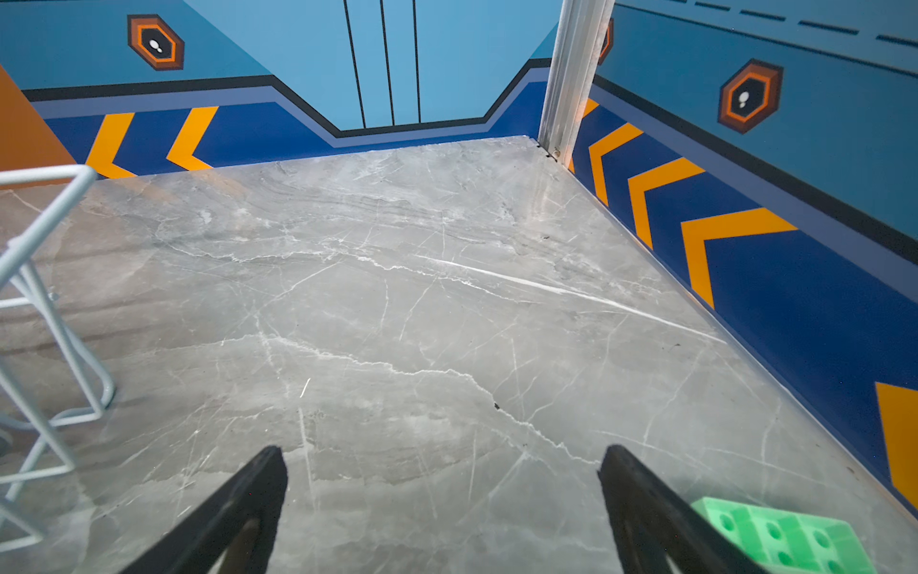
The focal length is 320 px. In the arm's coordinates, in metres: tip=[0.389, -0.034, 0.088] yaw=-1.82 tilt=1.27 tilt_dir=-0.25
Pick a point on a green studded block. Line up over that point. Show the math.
Green studded block: at (795, 543)
Where the gripper would land: (444, 523)
Error right in the image ~ 0.148 m
Error up in the image ~ -0.010 m
Image right, in the arm's axes = (cos(yaw), sin(yaw)) = (cos(-1.82), sin(-1.82)) = (-0.247, -0.969)
Image up, in the arm's axes = (-sin(yaw), cos(yaw)) = (0.969, -0.247)
Move = error right * image right + error up * image up = 0.148 * (-0.247, -0.969) + (-0.010) * (0.969, -0.247) = (-0.046, -0.141) m
New position = tip + move = (0.389, -0.034) + (-0.046, -0.141) = (0.343, -0.175) m
Length of the move = sqrt((-0.046)**2 + (-0.141)**2) = 0.148 m
Lined up before moving (within 0.02 m)? 0.148 >= 0.02, so no
